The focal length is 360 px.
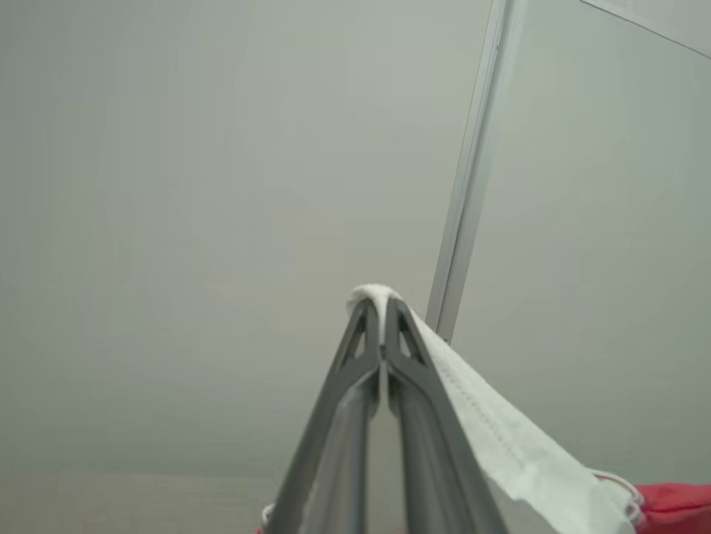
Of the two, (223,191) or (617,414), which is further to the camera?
(617,414)

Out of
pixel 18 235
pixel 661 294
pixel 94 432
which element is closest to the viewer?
pixel 18 235

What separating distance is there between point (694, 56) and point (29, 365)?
4.672ft

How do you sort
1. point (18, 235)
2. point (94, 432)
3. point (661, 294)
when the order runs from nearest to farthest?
point (18, 235) < point (94, 432) < point (661, 294)

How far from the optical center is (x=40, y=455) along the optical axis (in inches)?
26.31

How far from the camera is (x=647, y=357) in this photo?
0.81 meters

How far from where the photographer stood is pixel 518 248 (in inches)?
28.95

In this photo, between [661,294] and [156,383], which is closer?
[156,383]

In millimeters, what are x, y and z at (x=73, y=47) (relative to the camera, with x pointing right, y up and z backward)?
(-428, 334, -584)

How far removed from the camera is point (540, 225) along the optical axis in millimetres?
733

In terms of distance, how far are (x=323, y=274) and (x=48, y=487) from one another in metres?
0.46

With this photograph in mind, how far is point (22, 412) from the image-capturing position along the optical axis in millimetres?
655

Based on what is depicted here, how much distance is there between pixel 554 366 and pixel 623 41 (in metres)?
0.70

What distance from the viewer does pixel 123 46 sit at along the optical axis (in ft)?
1.95

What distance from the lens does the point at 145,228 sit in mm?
639

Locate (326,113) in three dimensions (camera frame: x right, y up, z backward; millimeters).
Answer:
(-49, 267, -650)

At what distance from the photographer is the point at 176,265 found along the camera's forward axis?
2.150ft

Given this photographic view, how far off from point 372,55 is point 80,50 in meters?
0.45

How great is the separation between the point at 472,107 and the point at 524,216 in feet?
0.79

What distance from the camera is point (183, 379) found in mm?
685

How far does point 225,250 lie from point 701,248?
41.96 inches

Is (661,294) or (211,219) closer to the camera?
(211,219)

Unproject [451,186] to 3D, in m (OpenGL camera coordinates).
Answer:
(0.186, 0.156, -0.698)
